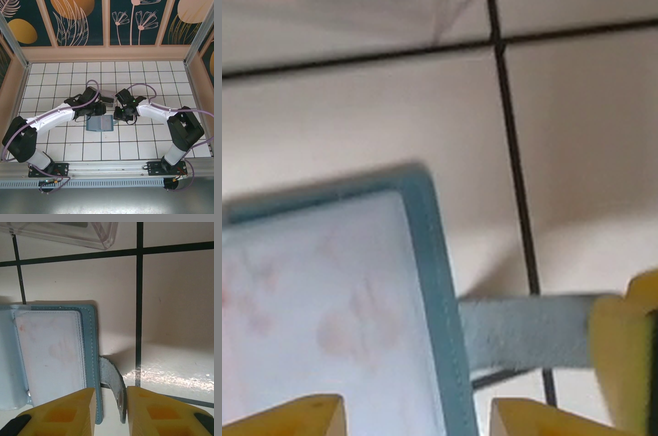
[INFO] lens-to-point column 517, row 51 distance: 22cm.
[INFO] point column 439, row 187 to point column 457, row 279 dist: 3cm.
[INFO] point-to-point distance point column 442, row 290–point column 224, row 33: 9cm.
